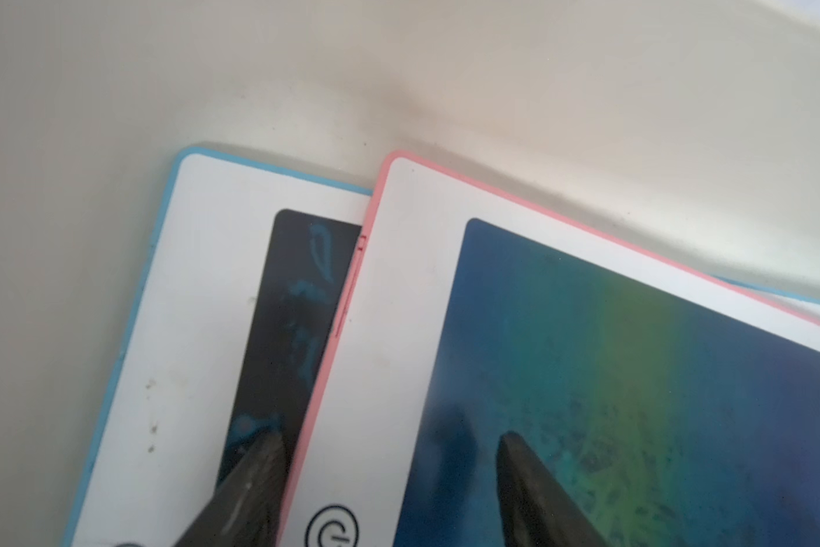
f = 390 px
Robot, how far up or down in your own frame do you need to shift to line up with the blue-framed tablet near (204, 288)? Roughly is fine.

0.03 m up.

How far forward must the end effector still travel before its fingertips draw level with the blue-framed tablet near (204, 288)? Roughly is fine.

0.02 m.

The gripper must shift which way to line up with the blue-framed tablet near (204, 288), left or right?

Left.

